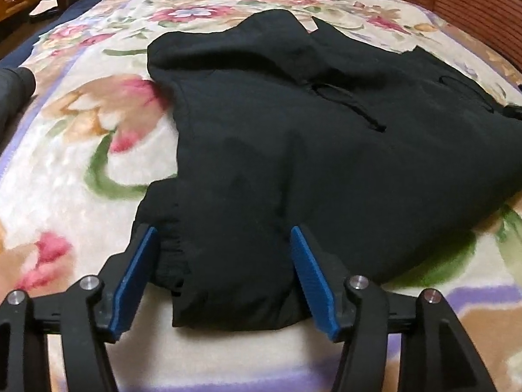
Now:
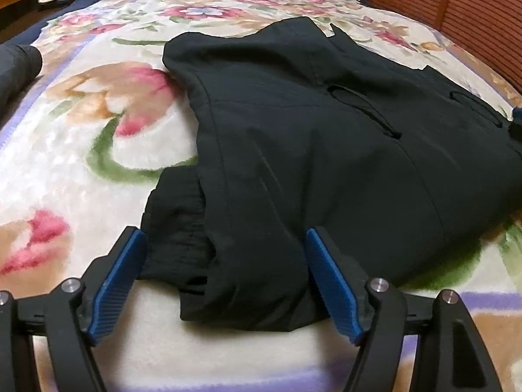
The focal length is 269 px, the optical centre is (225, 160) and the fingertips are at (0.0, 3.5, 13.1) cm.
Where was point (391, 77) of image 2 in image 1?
[376, 67]
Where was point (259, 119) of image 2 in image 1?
[239, 125]
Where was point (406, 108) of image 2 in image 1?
[392, 99]
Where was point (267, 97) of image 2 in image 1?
[247, 104]
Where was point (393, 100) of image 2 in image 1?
[378, 91]
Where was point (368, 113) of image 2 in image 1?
[353, 107]
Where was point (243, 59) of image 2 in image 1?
[226, 63]
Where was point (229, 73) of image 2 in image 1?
[212, 78]
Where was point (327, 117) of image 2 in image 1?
[309, 116]
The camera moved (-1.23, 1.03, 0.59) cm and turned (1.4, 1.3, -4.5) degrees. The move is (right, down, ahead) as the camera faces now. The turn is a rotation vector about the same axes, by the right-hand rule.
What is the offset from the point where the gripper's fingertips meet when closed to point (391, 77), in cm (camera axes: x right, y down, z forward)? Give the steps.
In image 1: (376, 67)
Lens distortion: too large to triangulate
Depth: about 20.9 cm
Right of the camera: about 15.7 cm
Down from the camera: about -7.9 cm
From the fingertips = (right, down, depth) - fingertips = (15.7, -7.9, 20.9) - (0.0, 3.5, 13.1) = (15.7, -11.4, 7.8) cm
Would the fingertips close on that exact spot? no
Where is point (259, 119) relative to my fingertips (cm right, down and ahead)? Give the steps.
In image 1: (239, 125)
Lens distortion: small
With the camera's turn undone = (239, 125) rotated by (-1.4, -1.3, 4.5) degrees = (235, 133)
Shift in x = 235 - 259 = -24 px
Pixels from centre = 235 - 225 = 10 px
Depth = (focal length * move right - pixels from centre * move ahead) / shift = (269 * (-1.23) - 10 * 0.59) / (-24) = (-330.87 - 5.9) / (-24) = -336.77 / (-24) = 14.0 cm
Right of the camera = (x - centre x) * depth / focal length = (259 - 225) * 14.0 / 269 = 1.8 cm
Down from the camera = (y - centre y) * depth / focal length = (119 - 160) * 14.0 / 269 = -2.1 cm
From the fingertips = (right, down, depth) - fingertips = (1.8, -2.1, 14.0) - (0.0, 3.5, 13.1) = (1.8, -5.6, 0.9) cm
Would the fingertips close on that exact spot? no
